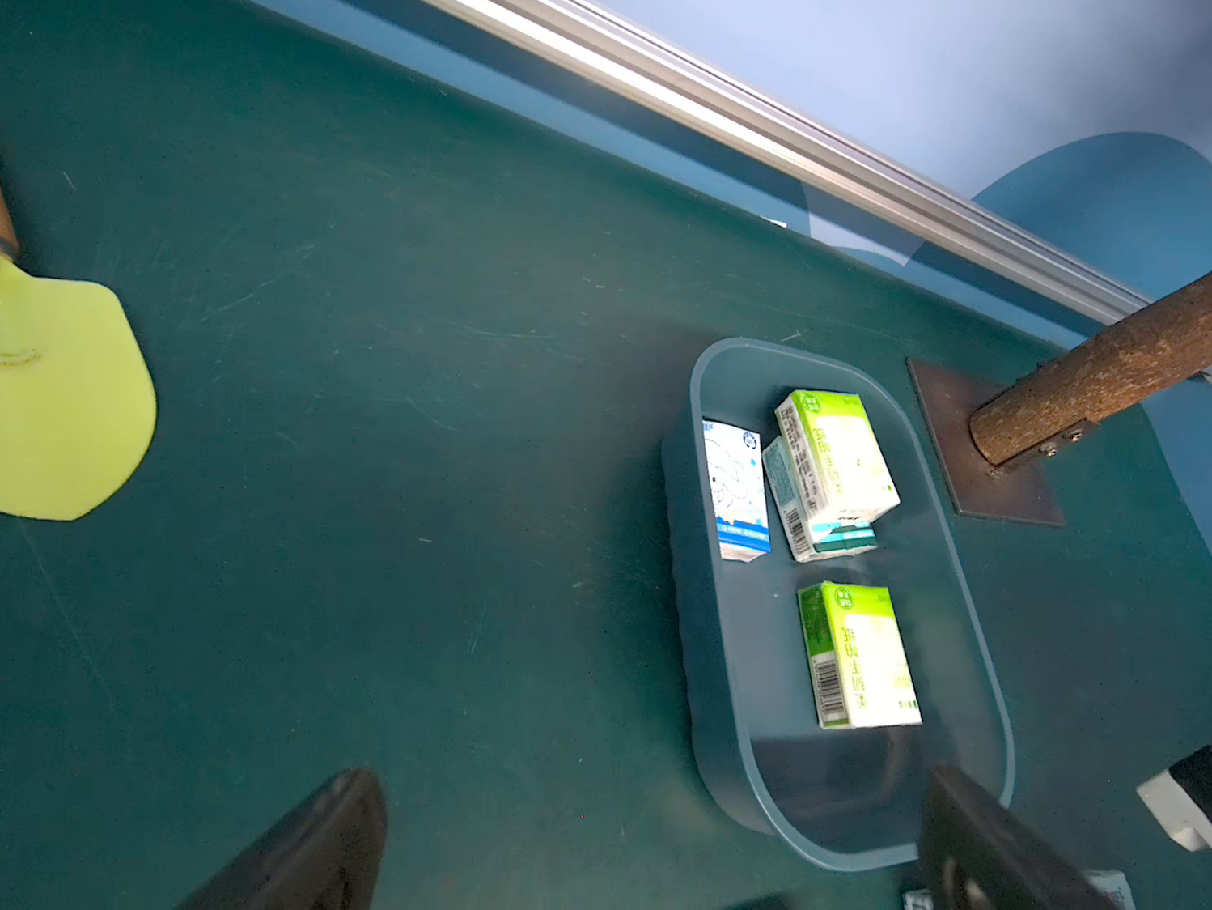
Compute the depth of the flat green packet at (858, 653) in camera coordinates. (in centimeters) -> about 29 centimeters
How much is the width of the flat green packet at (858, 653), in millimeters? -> about 55 millimeters
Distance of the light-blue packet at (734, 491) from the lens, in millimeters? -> about 300 millimeters
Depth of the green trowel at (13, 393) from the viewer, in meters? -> about 0.20 meters
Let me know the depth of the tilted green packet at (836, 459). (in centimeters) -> about 30 centimeters
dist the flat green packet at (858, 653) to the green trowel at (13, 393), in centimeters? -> about 38 centimeters
